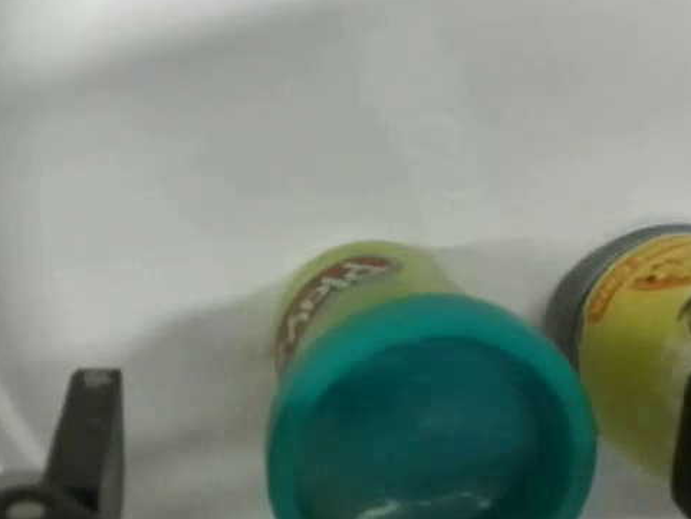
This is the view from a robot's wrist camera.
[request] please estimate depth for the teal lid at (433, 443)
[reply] 0.164 m
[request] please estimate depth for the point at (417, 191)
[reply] 0.203 m
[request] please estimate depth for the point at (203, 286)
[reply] 0.202 m
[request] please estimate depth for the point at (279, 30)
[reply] 0.188 m
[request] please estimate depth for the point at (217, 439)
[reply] 0.213 m
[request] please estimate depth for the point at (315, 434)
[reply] 0.160 m
